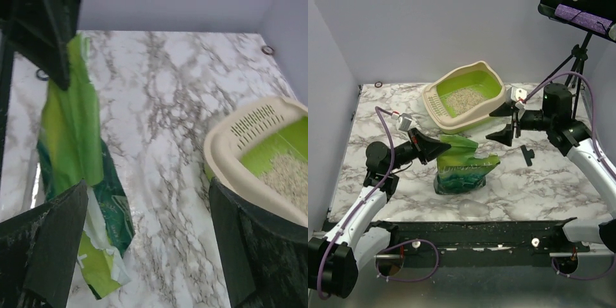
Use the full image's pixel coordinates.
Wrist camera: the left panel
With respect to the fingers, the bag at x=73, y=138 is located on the left.
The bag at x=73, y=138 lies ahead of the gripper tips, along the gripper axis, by 7.7 centimetres.
